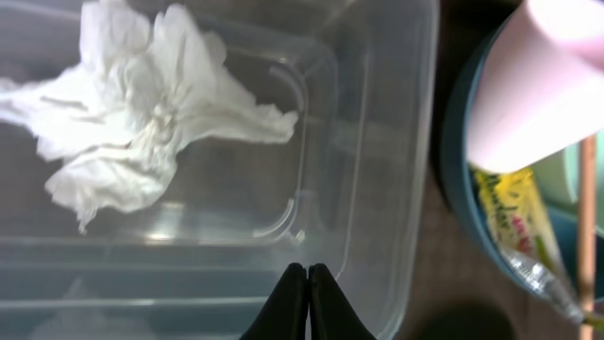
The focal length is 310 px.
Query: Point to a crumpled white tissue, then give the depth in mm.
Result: column 152, row 105, 138 mm
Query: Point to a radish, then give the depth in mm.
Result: There isn't a radish in this view.
